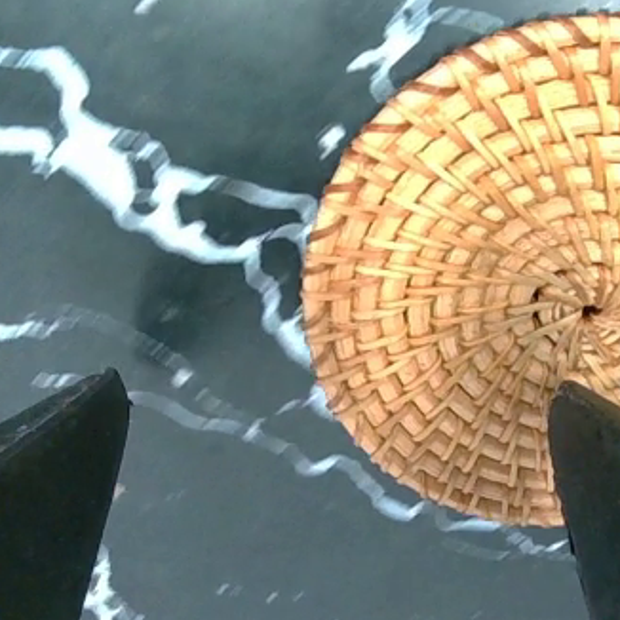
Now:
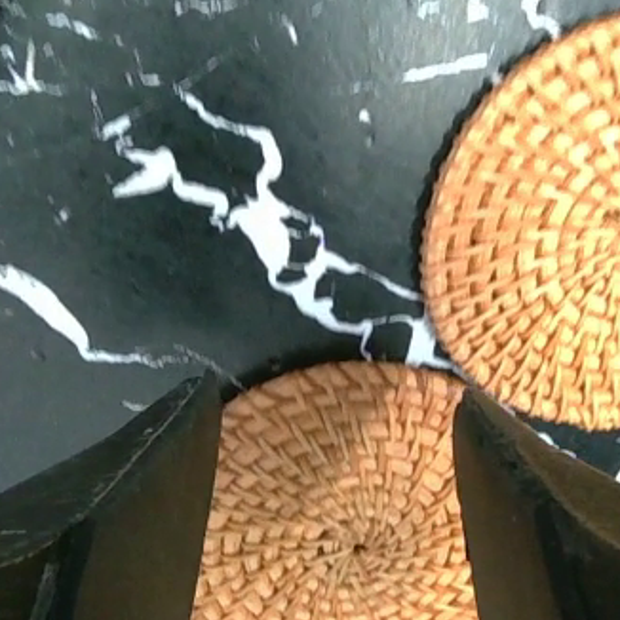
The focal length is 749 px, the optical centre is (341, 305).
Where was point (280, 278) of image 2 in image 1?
[132, 213]
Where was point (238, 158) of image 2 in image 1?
[33, 93]
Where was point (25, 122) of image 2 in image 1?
out of view
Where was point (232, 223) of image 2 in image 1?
[55, 167]
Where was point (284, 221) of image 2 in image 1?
[115, 146]
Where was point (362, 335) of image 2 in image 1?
[244, 260]
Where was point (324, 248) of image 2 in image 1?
[170, 165]
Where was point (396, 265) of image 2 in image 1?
[256, 166]
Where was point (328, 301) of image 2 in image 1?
[197, 224]
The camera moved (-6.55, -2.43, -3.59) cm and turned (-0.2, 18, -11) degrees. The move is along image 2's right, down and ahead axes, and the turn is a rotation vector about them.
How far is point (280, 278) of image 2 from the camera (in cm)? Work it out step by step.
In image 1: (132, 213)
Lens distortion: small
Corrected for the turn = (132, 213) rotated by (0.2, -18, 11) degrees = (-128, 127)
Disparity in x = -128 − 280 = -408 px
Pixels from centre = -128 − 341 = -469 px
Depth = (focal length × move right − pixels from centre × move ahead) ÷ disparity = (749 × (-6.55) − (-469) × (-3.59)) ÷ (-408) = (-4905.95 − 1683.71) ÷ (-408) = -6589.66 ÷ (-408) = 16.2 cm
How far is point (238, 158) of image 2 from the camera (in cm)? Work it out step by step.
In image 1: (33, 93)
Lens distortion: small
Corrected for the turn = (33, 93) rotated by (0.2, -18, 11) degrees = (-232, -44)
Disparity in x = -232 − 238 = -470 px
Pixels from centre = -232 − 341 = -573 px
Depth = (focal length × move right − pixels from centre × move ahead) ÷ disparity = (749 × (-6.55) − (-573) × (-3.59)) ÷ (-470) = (-4905.95 − 2057.07) ÷ (-470) = -6963.02 ÷ (-470) = 14.8 cm
